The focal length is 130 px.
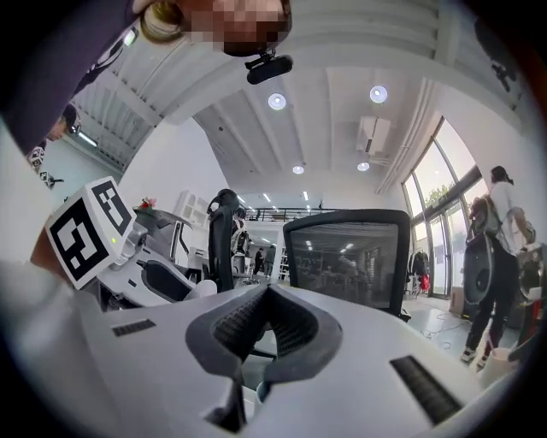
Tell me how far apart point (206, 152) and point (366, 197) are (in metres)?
6.433

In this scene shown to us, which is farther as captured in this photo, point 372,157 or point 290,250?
point 372,157

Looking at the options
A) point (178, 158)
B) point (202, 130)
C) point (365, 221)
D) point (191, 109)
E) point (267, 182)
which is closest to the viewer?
point (365, 221)

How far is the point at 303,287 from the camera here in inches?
20.43

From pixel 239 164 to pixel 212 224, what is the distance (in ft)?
20.443

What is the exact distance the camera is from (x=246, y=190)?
736.6 centimetres

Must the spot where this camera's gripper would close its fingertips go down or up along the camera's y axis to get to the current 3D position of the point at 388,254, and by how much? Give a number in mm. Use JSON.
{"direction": "down", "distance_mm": 46}

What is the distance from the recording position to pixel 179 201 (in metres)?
2.350

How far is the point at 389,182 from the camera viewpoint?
13.839 ft

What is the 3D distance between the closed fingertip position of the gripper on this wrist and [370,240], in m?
0.371

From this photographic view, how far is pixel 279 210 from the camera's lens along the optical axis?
641.0 centimetres

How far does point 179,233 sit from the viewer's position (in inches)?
49.15

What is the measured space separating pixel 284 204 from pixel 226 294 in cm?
678.1

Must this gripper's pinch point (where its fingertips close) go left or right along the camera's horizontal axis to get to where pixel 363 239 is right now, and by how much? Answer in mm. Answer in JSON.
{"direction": "right", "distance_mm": 283}

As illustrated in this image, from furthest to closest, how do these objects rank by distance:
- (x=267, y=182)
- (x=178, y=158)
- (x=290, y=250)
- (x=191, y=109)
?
1. (x=267, y=182)
2. (x=178, y=158)
3. (x=191, y=109)
4. (x=290, y=250)

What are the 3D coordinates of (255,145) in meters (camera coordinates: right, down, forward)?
(-0.714, -3.395, 5.372)

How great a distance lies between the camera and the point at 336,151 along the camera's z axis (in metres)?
4.945

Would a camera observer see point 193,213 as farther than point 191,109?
Yes

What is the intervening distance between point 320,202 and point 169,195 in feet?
19.013

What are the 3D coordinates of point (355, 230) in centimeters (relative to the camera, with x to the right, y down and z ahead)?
(25.5, 3.0, 35.1)

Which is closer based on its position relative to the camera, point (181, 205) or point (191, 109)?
point (191, 109)

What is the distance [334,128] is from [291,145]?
1931 millimetres

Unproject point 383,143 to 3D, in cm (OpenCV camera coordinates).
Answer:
(393.9, -273.2, 331.1)

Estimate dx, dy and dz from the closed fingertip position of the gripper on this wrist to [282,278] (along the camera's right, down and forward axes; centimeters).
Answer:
(48.7, 252.8, 537.4)

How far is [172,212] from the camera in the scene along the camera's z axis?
87.73 inches

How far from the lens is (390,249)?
0.292 m

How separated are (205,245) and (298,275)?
2.956 metres
